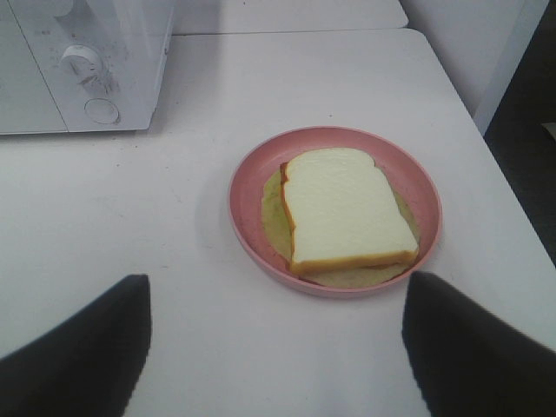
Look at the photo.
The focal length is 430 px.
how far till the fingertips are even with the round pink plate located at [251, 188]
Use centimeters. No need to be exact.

~32 centimeters

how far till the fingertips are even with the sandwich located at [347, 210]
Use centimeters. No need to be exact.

~25 centimeters

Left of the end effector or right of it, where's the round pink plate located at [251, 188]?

left

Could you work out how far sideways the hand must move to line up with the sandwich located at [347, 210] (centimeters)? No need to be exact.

right: 7 centimeters

